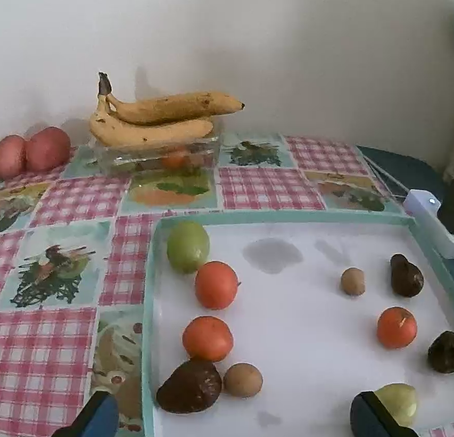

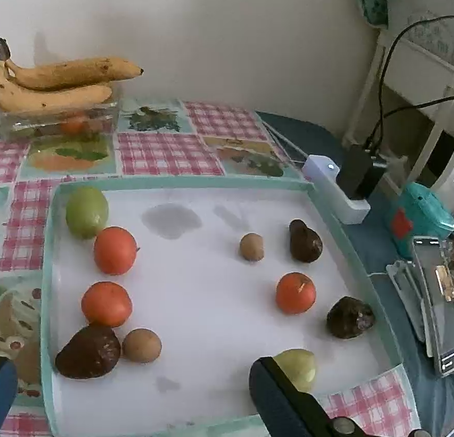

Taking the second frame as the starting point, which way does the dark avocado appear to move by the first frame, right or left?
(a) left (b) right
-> b
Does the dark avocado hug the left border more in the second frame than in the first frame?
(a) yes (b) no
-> a
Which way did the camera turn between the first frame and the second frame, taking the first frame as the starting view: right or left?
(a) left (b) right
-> b
